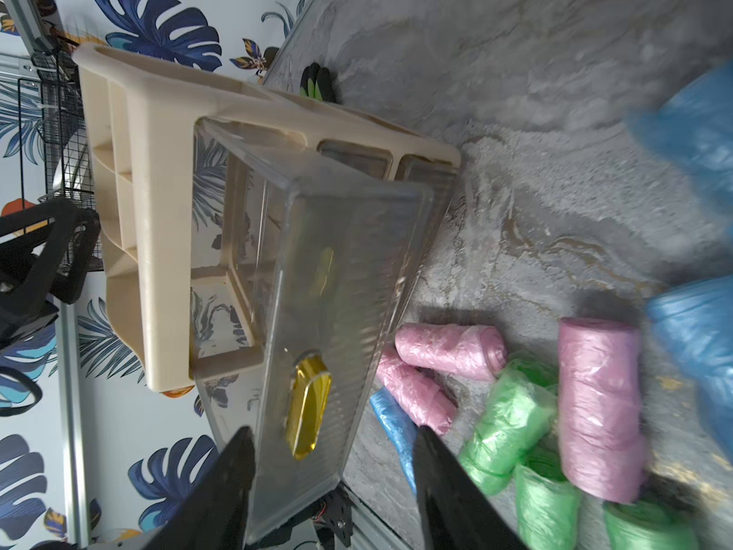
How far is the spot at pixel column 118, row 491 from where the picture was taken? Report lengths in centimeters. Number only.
61.3

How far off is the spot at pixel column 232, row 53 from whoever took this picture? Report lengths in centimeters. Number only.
60.5

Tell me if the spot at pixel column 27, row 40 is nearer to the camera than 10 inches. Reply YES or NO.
NO

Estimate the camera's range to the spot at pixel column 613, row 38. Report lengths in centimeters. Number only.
20.4

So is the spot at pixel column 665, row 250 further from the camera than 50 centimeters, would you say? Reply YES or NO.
NO

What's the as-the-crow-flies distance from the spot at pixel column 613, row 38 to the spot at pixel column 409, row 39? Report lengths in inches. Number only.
7.4

